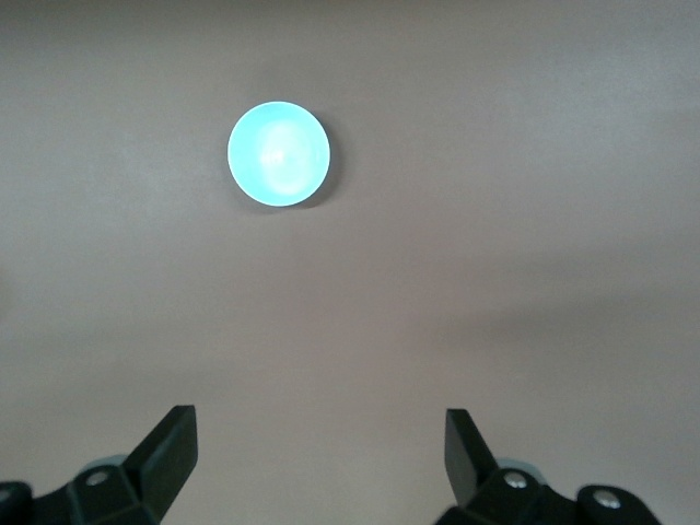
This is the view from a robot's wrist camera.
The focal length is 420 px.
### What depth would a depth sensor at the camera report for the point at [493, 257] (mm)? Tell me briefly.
The point at [493, 257] is at a depth of 557mm.

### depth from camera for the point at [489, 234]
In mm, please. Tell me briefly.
Measured from the camera, the point at [489, 234] is 552mm away.

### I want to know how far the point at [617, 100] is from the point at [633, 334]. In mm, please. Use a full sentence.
The segment joining the point at [617, 100] and the point at [633, 334] has a length of 308mm.

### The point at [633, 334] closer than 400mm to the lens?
No.

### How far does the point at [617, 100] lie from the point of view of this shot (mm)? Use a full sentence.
The photo places the point at [617, 100] at a depth of 523mm.

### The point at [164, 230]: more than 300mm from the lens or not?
Yes.

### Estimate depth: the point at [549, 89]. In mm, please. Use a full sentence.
In camera coordinates, the point at [549, 89] has a depth of 522mm.

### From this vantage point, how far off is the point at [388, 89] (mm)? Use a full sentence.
Seen from the camera, the point at [388, 89] lies at a depth of 526mm.

